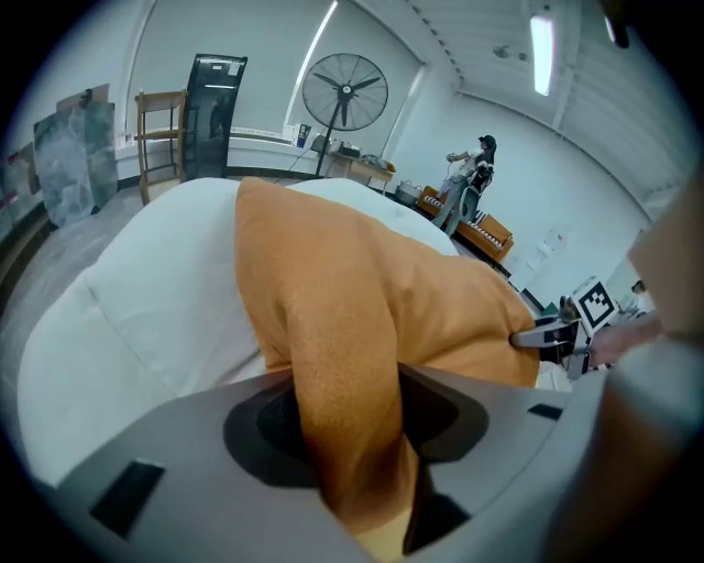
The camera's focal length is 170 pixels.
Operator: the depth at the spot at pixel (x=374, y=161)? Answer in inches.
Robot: About 76.3 in.
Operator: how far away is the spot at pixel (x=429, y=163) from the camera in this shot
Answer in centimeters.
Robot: About 279.1 cm from the camera.
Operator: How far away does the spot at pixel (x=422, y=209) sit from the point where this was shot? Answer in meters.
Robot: I'd estimate 2.742 m.
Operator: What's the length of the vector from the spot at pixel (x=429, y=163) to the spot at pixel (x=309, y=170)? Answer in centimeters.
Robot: It comes to 253.5 cm.
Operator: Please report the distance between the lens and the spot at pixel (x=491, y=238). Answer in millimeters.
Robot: Roughly 2028 mm.
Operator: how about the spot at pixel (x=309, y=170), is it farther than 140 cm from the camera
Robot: Yes.
